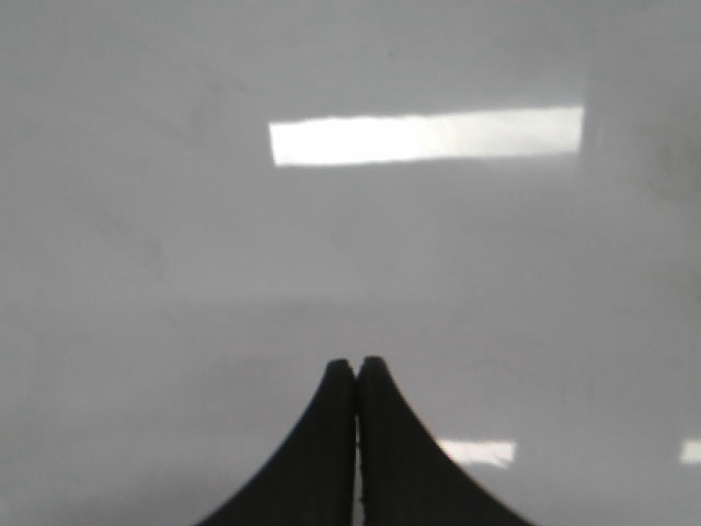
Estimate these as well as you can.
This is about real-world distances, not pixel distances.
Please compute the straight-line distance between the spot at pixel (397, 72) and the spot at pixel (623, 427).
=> 14.3 cm.
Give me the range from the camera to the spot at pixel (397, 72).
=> 20.3 cm.
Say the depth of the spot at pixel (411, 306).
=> 17.8 cm.
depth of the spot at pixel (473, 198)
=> 18.8 cm.
